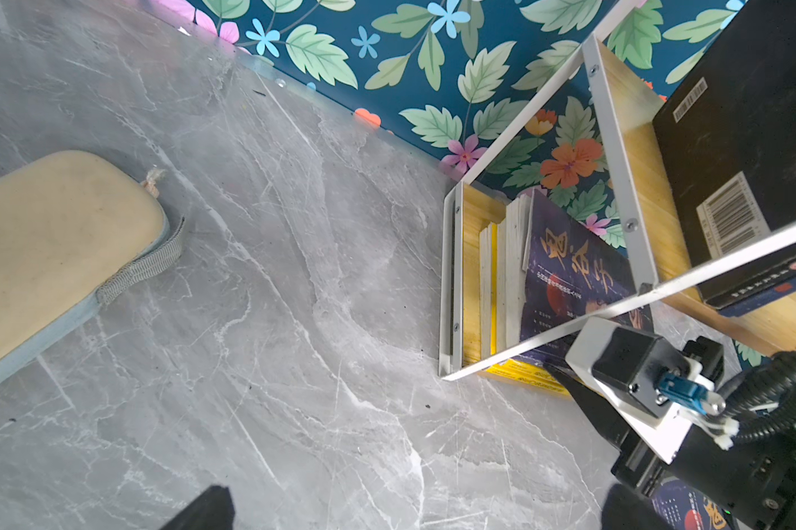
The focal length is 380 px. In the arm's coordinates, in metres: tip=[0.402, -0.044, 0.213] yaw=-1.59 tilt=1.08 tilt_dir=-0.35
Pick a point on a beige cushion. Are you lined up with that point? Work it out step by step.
Beige cushion: pixel (8, 256)
Where the gripper would land if it went straight down: (254, 521)
Gap right in the image ≈ -0.148 m
Gap up in the image ≈ 0.109 m
Image right, in the arm's axes = (cos(yaw), sin(yaw)) = (cos(-1.59), sin(-1.59)) = (-0.019, -1.000)
Image up, in the arm's axes = (-sin(yaw), cos(yaw)) = (1.000, -0.019)
Move = gap right · image right + gap up · image up = -0.148 · (-0.019, -1.000) + 0.109 · (1.000, -0.019) = (0.112, 0.146) m
Goal = tip + move = (0.402, -0.044) + (0.112, 0.146) = (0.514, 0.102) m
Length of the move = √(0.112² + 0.146²) = 0.184 m
Lined up (within 0.02 m)? 0.184 ≥ 0.02, so no
